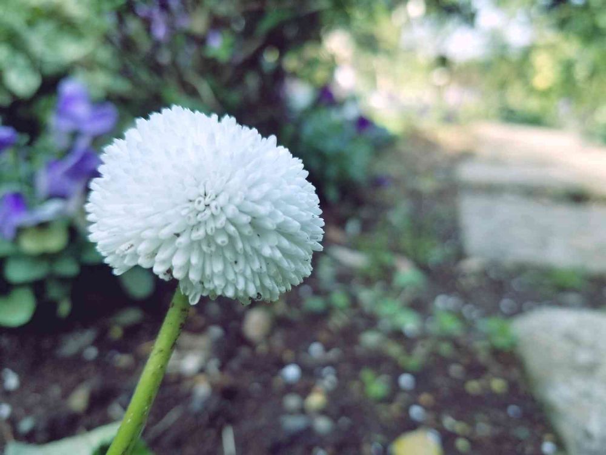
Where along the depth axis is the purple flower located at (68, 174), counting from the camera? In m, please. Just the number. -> 0.441
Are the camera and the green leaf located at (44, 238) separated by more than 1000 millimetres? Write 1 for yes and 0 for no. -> 0
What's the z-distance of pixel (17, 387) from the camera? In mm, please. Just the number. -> 418
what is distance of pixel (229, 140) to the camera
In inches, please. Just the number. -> 11.2
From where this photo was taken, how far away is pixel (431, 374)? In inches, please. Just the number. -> 19.3
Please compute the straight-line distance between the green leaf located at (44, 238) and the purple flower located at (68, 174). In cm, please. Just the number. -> 3.8
